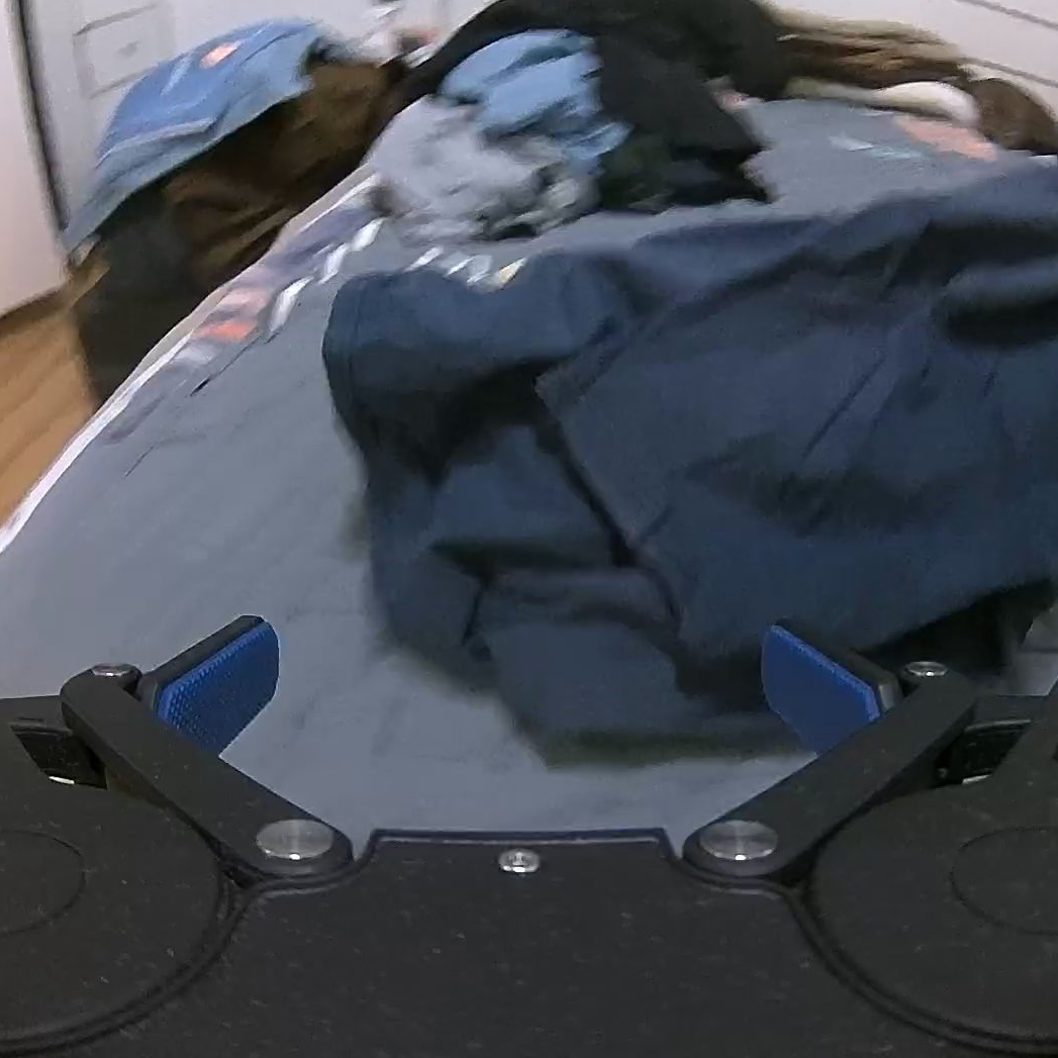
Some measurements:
Q: Considering only the image's vertical axis, to reach the grey bed cover near (215, 504), which way does the garment near (451, 180) need to move?
1. up
2. down
A: 2. down
Q: The garment near (451, 180) is fixed in place; which horizontal direction should the grey bed cover near (215, 504) be shifted to reach it?
1. right
2. left
A: 1. right
Q: Is the width of the garment near (451, 180) under 38 centimeters?
1. No
2. Yes
A: 2. Yes
Q: Along the camera's depth axis, is the grey bed cover near (215, 504) closer or farther than the garment near (451, 180)?
1. farther
2. closer
A: 2. closer
